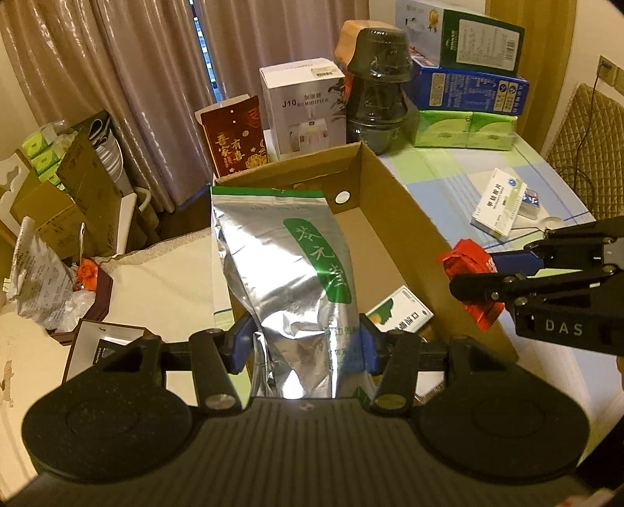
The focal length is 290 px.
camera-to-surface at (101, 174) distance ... 98 cm
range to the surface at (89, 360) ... 57 cm
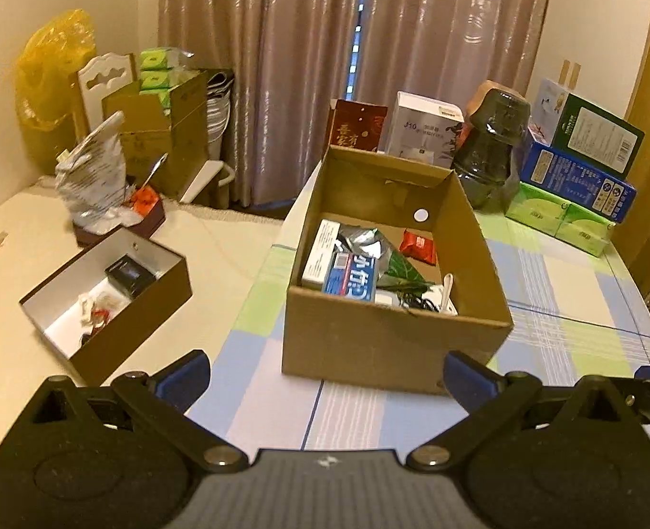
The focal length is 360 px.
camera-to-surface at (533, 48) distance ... 116 cm
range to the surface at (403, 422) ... 35 cm
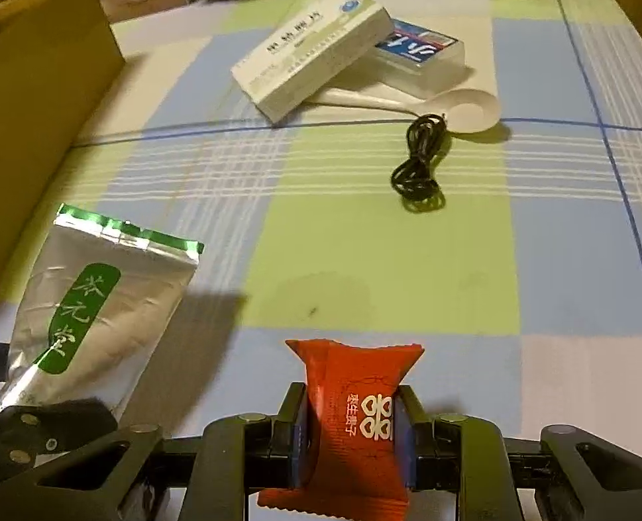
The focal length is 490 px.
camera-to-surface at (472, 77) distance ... 36 cm
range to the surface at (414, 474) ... 9 cm
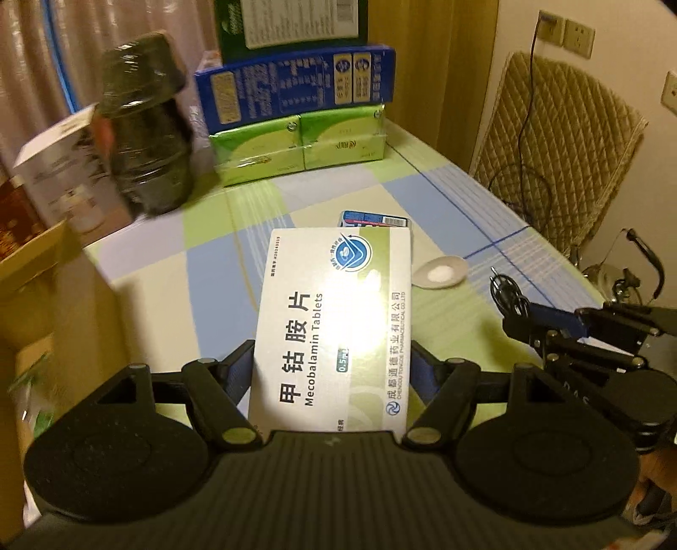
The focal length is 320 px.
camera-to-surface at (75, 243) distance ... 24 cm
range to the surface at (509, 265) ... 35 cm
